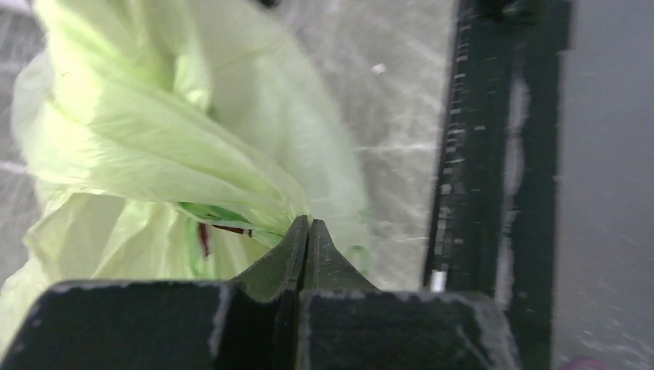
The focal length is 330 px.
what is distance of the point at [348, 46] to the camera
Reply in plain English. The point at [348, 46] has a depth from the camera of 345 mm.
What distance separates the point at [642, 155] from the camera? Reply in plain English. Along the camera's viewing axis, the point at [642, 155] is 349 mm out.
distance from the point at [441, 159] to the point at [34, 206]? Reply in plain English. Going straight from the point at [441, 159] to the point at [34, 206] covers 374 mm.
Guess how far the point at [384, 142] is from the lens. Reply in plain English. Relative to the camera, the point at [384, 142] sits at a depth of 329 mm.
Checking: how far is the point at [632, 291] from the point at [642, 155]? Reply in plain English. distance from the point at [632, 291] to the point at [642, 155] is roughly 144 mm
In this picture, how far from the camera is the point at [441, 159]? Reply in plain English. Along the camera's viewing axis, the point at [441, 159] is 330 mm out.
